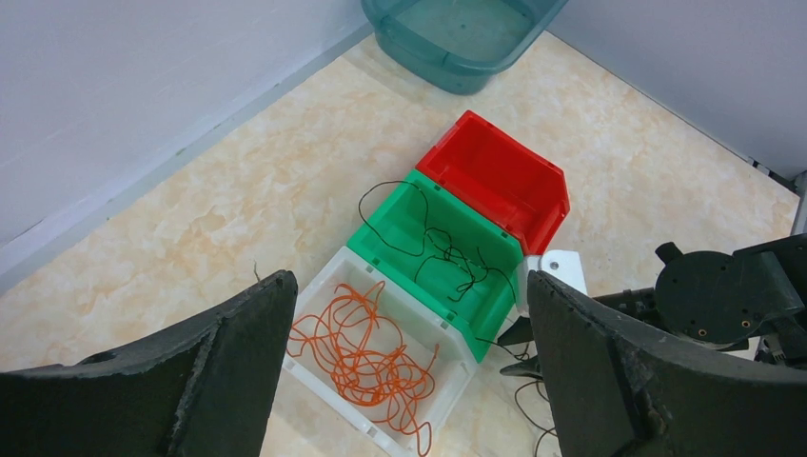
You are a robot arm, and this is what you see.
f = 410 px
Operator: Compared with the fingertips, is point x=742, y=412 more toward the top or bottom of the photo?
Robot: Bottom
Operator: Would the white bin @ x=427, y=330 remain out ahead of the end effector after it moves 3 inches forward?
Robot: Yes
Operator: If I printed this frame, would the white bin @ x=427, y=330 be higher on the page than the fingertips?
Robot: No
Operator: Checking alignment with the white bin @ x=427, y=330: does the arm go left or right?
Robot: right
